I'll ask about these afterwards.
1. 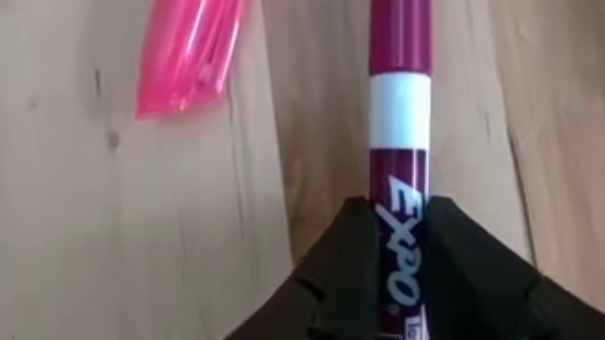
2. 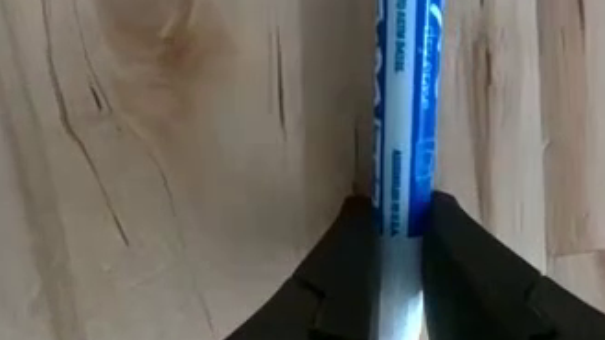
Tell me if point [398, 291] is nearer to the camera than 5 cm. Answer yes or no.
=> no
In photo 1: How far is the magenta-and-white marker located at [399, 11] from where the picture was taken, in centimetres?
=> 9.4 cm
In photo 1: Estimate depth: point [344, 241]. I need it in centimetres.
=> 8.6 cm
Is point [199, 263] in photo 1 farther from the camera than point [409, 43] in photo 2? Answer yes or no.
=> yes
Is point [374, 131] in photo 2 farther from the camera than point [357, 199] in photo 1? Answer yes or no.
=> no
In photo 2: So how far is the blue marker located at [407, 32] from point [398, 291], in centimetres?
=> 3.6 cm
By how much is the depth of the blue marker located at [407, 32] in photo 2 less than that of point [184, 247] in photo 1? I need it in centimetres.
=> 2.9 cm
